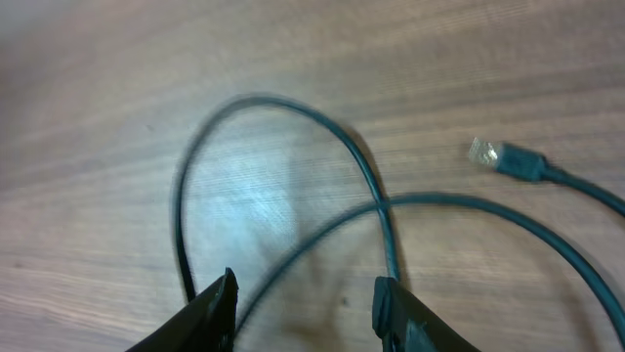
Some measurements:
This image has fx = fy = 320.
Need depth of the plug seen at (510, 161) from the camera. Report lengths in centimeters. 15.7
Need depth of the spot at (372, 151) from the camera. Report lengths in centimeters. 19.5
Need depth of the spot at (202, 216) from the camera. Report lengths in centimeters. 23.6
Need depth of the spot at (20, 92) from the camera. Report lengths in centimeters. 42.1
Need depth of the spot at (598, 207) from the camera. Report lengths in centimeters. 14.3
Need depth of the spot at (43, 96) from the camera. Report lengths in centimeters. 39.3
